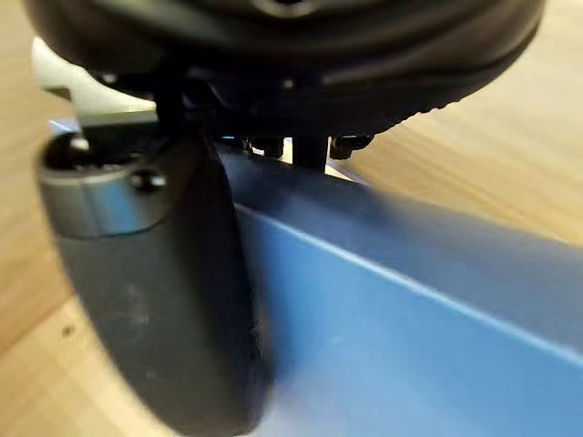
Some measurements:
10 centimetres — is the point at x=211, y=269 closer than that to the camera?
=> yes
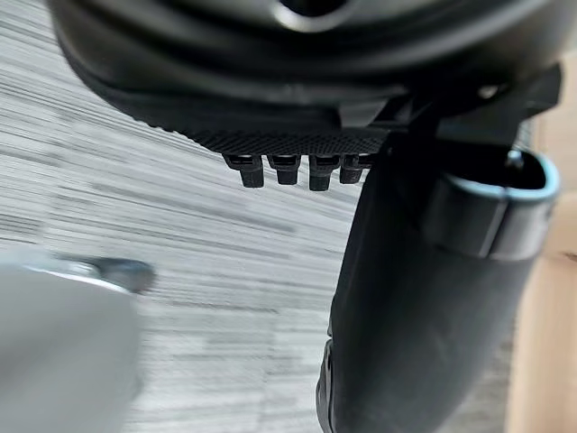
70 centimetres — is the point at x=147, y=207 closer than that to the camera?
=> yes
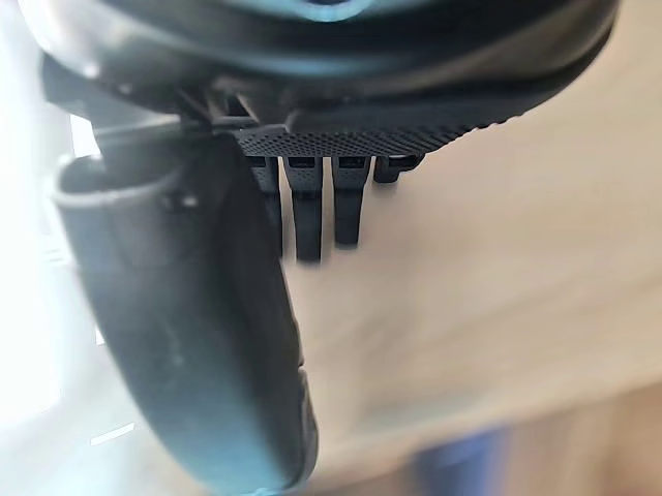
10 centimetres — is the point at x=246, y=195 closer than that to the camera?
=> yes
